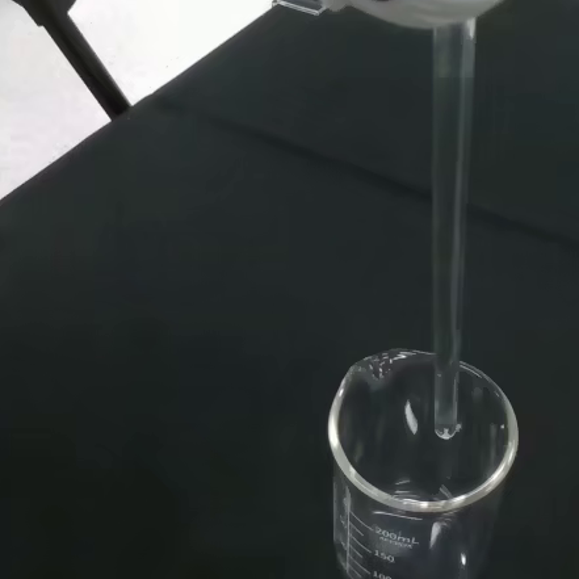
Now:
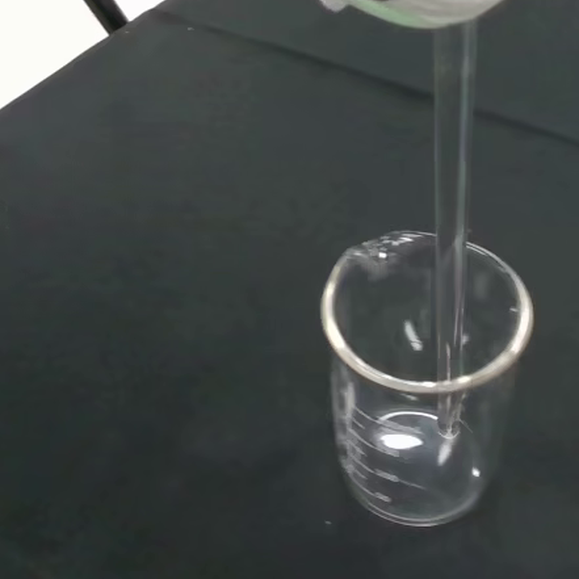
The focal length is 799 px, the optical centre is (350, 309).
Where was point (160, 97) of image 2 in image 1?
[166, 186]
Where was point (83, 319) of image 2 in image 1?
[93, 409]
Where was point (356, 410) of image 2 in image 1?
[355, 518]
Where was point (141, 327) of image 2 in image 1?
[148, 417]
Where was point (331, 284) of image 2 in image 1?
[336, 401]
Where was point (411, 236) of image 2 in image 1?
[407, 354]
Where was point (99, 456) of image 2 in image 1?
[108, 547]
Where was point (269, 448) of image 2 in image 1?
[270, 541]
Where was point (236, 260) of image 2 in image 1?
[238, 351]
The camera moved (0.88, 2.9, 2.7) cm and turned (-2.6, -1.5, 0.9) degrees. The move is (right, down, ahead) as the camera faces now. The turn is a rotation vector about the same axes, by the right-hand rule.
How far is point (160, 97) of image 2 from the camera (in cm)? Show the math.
Match in image 1: (166, 186)
Lens distortion: small
With the camera's turn undone = (166, 186) rotated by (2.6, 1.5, -0.9) degrees = (184, 152)
Disparity in y = 152 − 97 = 55 px
Pixels from centre = 152 − 309 = -157 px
Depth = (focal length × move down − pixels from centre × move ahead) ÷ disparity = (799 × 2.9 − (-157) × 2.7) ÷ 55 = (2317.1 − (-423.9)) ÷ 55 = 2741 ÷ 55 = 49.8 cm
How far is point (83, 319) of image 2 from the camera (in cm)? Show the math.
Match in image 1: (93, 409)
Lens distortion: small
With the camera's turn undone = (93, 409) rotated by (2.6, 1.5, -0.9) degrees = (118, 376)
Disparity in y = 376 − 319 = 57 px
Pixels from centre = 376 − 309 = 67 px
Depth = (focal length × move down − pixels from centre × move ahead) ÷ disparity = (799 × 2.9 − 67 × 2.7) ÷ 57 = (2317.1 − 180.9) ÷ 57 = 2136.2 ÷ 57 = 37.5 cm
